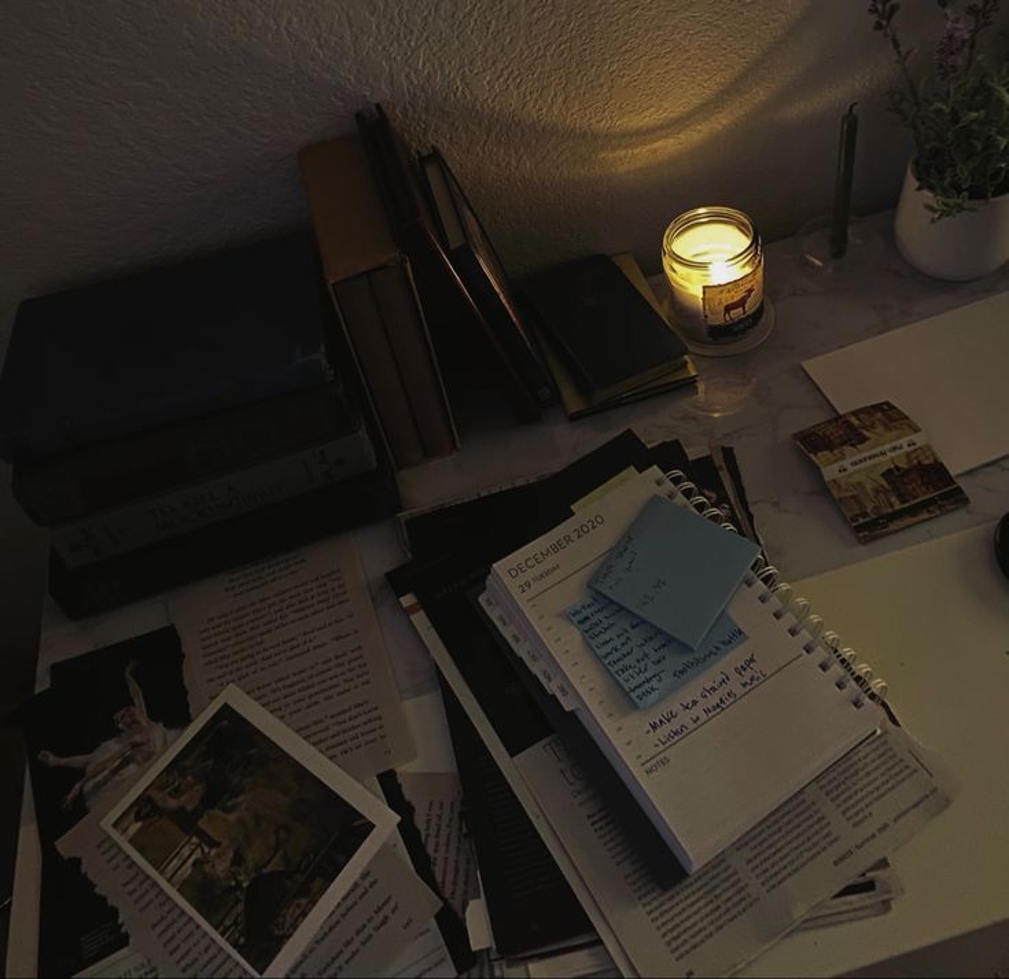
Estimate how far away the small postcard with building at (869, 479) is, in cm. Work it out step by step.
Opposite edges: (845, 413), (916, 524)
Real span ≈ 11.3 cm
Span in the image = √((916 - 845)² + (524 - 413)²) = 132 px
Focal length ≈ 1020 px
Depth = focal length × real span / span in the image = 1020 × 11.3 / 132 = 87.3 cm
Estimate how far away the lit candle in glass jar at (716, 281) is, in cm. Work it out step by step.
Opposite edges: (716, 206), (716, 355)
Real span ≈ 14.3 cm
Span in the image = 355 - 206 = 149 px
Depth = focal length × real span / span in the image = 1020 × 14.3 / 149 = 97.9 cm
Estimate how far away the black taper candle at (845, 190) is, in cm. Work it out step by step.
Opposite edges: (851, 103), (836, 259)
Real span ≈ 15.3 cm
Span in the image = √((851 - 836)² + (259 - 103)²) = 157 px
Depth = focal length × real span / span in the image = 1020 × 15.3 / 157 = 99.4 cm
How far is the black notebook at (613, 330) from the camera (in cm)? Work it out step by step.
Opposite edges: (561, 262), (643, 387)
Real span ≈ 14.2 cm
Span in the image = √((643 - 561)² + (387 - 262)²) = 149 px
Depth = focal length × real span / span in the image = 1020 × 14.2 / 149 = 97.2 cm
